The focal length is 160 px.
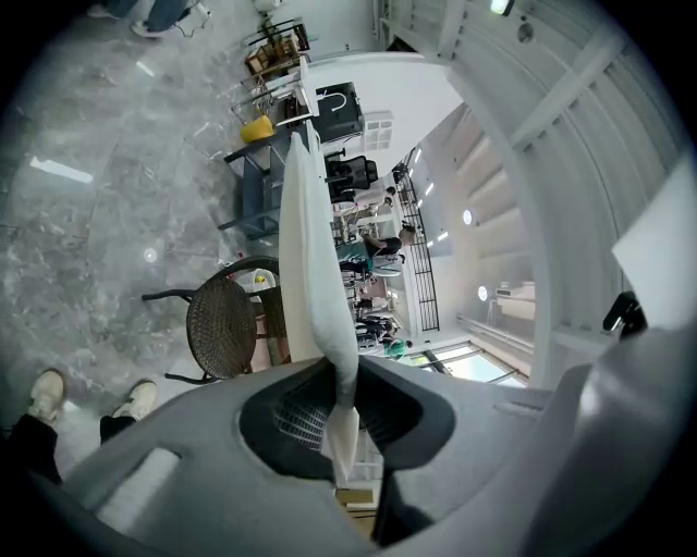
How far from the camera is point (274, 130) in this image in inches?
52.69

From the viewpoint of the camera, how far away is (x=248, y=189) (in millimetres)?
1129

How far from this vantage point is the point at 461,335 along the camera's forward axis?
16.407 ft

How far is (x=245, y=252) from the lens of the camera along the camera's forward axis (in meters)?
1.275

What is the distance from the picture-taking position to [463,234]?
212.23 inches

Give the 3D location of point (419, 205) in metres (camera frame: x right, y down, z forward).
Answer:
(3.144, -3.099, 6.390)

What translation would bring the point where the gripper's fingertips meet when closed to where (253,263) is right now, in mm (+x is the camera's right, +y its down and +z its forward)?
(-398, -109, 524)

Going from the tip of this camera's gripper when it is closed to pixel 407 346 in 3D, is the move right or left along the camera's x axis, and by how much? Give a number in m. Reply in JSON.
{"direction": "right", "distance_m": 1.791}

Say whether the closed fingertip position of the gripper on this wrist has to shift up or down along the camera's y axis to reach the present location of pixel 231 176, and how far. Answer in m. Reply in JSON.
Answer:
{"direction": "up", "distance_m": 0.934}

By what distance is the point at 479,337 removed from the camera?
4.378 meters

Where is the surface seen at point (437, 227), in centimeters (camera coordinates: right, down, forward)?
(369.0, -200.5, 605.6)

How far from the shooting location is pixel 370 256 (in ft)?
7.601

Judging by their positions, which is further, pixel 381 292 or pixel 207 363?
pixel 381 292

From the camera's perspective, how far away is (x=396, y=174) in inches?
248.70

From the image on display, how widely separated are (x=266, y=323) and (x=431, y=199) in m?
7.379

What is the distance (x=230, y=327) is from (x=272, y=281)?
2.216 ft

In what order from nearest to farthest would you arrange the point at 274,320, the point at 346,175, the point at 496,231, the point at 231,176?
the point at 274,320
the point at 231,176
the point at 346,175
the point at 496,231

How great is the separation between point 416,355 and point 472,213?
554.6 centimetres

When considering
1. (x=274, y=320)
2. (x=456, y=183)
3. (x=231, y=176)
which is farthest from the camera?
(x=456, y=183)

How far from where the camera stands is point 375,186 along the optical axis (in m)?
2.918

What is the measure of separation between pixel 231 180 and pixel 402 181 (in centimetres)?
713.2

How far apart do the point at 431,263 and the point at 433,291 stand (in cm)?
108.4

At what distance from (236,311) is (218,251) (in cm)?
62.5

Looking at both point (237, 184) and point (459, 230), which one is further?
point (459, 230)

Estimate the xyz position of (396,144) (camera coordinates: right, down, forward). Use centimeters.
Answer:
(130.2, -344.5, 346.9)

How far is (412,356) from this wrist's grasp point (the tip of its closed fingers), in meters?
5.994

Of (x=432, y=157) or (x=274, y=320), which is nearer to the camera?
(x=274, y=320)
